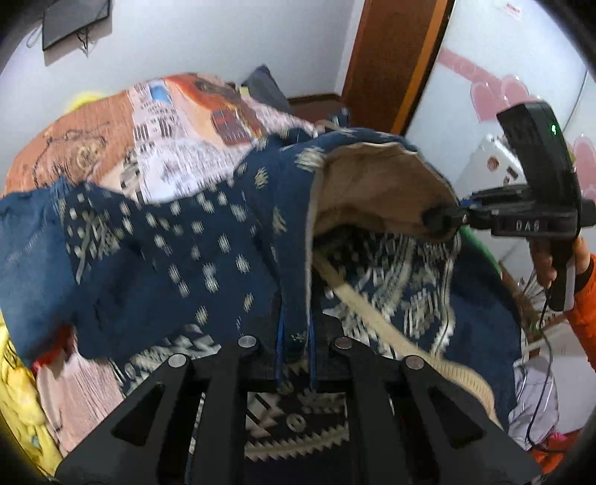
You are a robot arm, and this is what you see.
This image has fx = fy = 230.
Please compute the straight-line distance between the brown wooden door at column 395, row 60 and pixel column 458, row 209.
about 191.2 centimeters
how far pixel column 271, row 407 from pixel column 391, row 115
about 205.9 centimeters
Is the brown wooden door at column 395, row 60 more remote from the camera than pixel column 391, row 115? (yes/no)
no
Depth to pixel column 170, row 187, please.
about 26.1 centimeters
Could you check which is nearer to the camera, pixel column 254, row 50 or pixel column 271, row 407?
pixel column 271, row 407
